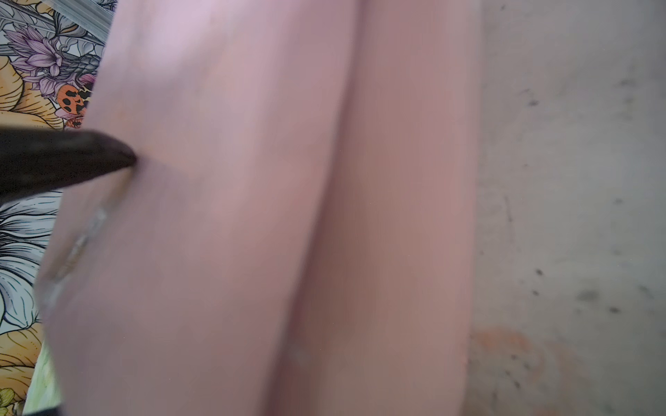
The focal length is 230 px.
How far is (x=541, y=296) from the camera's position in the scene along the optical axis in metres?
0.066

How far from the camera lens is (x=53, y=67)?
0.470m

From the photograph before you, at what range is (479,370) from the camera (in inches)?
2.78

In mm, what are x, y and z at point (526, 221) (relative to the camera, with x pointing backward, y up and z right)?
(-71, 0, 61)

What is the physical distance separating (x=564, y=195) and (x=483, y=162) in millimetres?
23

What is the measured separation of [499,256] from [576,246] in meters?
0.017

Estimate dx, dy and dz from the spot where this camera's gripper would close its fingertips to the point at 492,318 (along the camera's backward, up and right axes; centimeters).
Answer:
(2.3, 2.3, 5.2)

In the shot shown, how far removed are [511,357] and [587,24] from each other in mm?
98

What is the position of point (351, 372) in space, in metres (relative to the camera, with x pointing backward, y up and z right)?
(-0.048, -0.030, 0.005)

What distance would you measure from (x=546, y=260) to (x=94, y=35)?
830 millimetres

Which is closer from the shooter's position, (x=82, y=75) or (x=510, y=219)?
(x=510, y=219)

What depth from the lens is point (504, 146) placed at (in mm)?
78

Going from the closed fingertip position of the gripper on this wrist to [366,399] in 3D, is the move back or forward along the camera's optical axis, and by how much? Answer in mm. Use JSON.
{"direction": "back", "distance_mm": 39}

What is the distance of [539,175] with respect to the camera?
0.233 feet

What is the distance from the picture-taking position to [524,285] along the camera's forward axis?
6.8 cm

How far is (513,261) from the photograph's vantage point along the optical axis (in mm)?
71

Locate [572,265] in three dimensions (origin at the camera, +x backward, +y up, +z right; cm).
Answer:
(-6.3, -1.1, 6.7)

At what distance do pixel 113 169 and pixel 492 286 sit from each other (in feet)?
0.375

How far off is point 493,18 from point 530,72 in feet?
0.087

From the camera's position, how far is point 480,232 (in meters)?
0.077

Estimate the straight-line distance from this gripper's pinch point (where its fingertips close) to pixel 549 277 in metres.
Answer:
0.078

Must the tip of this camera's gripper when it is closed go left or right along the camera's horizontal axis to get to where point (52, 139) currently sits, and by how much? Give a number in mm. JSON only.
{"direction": "left", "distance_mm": 56}

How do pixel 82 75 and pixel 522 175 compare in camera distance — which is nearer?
pixel 522 175

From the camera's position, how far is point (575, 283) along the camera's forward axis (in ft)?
0.205
